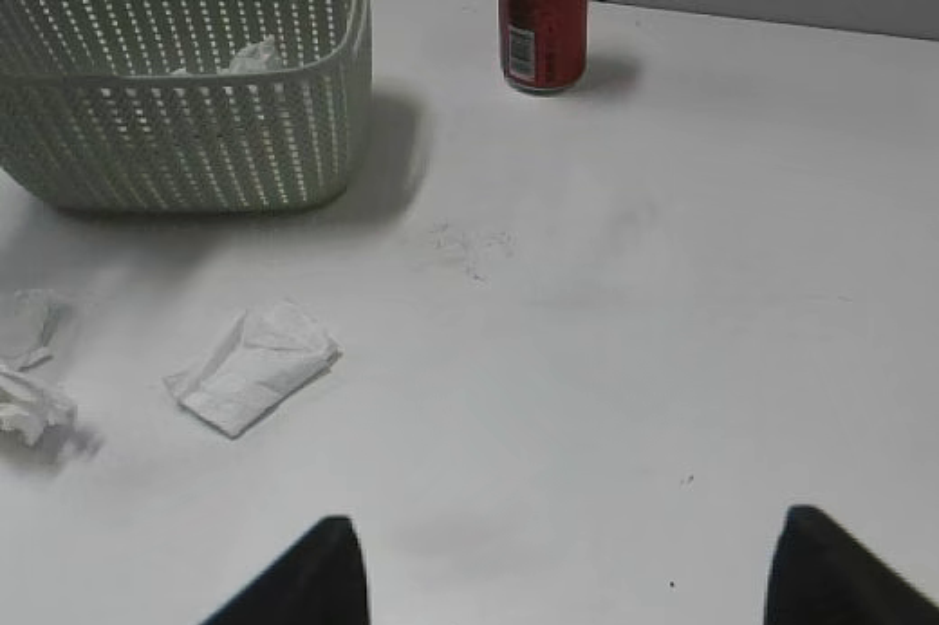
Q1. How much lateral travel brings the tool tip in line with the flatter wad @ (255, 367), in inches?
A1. left by 5.5 inches

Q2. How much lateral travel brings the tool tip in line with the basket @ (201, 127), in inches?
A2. left by 6.7 inches

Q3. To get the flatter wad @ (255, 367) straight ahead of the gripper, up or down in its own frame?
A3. down

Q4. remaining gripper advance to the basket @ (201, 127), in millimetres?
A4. approximately 348 millimetres

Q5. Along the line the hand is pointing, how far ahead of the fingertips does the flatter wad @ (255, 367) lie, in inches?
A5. approximately 11.0 inches

